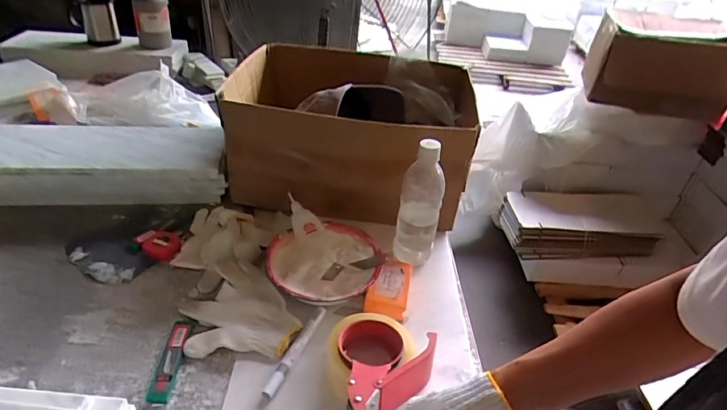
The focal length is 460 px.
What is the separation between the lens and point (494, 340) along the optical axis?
1.74 m

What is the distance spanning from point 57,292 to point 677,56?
183.6cm

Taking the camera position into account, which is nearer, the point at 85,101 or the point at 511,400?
the point at 511,400

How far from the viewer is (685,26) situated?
1.70m

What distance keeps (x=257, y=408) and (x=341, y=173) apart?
38.1 cm

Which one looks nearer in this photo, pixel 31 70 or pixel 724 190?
pixel 31 70

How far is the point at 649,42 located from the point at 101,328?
174.2cm

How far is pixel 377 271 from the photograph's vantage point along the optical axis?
652mm

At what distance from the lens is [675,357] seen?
1.288 ft

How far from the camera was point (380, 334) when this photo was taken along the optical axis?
59.1cm

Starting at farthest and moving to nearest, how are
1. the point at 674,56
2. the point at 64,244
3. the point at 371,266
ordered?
1. the point at 674,56
2. the point at 64,244
3. the point at 371,266

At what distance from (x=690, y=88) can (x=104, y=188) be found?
1.78 m

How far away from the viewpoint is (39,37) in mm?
1369

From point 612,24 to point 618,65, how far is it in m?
0.15

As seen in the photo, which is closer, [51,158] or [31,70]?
[51,158]

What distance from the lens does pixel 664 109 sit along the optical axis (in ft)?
5.14

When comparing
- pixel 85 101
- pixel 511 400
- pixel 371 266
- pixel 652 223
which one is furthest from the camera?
pixel 652 223

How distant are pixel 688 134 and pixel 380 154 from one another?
60.01 inches

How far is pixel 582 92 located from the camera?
171.8cm

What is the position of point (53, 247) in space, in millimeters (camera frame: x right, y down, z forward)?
(-501, 68, 743)

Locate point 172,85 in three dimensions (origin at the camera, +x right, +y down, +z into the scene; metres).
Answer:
(-0.447, -0.280, 1.075)

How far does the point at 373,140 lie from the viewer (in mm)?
716

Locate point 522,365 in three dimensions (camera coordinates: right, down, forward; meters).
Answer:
(0.144, 0.145, 0.417)
